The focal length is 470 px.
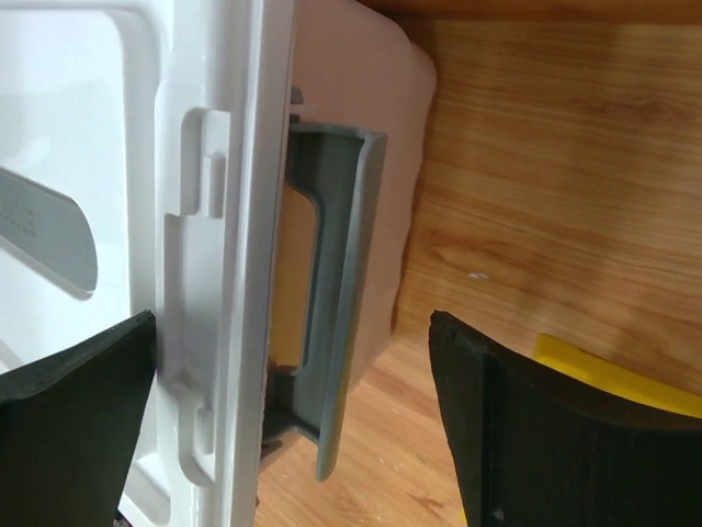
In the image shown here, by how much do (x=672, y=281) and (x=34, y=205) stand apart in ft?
0.83

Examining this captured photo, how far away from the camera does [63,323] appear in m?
0.17

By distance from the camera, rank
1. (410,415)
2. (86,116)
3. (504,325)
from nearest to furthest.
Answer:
(86,116), (504,325), (410,415)

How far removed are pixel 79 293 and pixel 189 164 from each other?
86 mm

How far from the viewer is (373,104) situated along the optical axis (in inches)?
7.34

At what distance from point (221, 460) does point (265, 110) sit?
92 mm

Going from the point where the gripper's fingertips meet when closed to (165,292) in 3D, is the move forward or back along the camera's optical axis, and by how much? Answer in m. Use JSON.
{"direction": "back", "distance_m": 0.027}

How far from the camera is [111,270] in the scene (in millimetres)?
142

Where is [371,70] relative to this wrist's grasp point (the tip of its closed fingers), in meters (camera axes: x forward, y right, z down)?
(0.032, 0.026, -0.092)

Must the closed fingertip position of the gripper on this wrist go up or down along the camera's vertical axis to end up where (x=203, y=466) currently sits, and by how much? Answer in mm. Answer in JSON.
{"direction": "down", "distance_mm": 40}

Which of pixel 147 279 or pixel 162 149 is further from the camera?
pixel 147 279

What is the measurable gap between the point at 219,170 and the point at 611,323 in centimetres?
18.8

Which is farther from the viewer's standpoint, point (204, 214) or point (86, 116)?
point (86, 116)

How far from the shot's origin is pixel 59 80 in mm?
137

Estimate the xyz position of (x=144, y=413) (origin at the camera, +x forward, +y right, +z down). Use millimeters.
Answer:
(144, -65, 47)

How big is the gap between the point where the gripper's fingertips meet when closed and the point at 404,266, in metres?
0.13

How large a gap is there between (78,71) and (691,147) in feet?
0.71

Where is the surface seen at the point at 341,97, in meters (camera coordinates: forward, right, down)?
(0.164, -0.004, -0.058)

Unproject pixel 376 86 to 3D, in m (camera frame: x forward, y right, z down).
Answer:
(0.186, 0.010, -0.070)

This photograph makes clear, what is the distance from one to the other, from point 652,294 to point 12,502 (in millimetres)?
225

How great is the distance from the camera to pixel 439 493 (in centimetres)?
28.7

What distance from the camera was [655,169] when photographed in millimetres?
196

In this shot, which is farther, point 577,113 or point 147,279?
point 577,113

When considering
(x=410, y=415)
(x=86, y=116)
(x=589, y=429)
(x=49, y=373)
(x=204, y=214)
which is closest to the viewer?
(x=589, y=429)

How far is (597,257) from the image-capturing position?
0.21 m

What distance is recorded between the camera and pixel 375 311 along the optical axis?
250mm

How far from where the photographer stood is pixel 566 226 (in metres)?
0.22
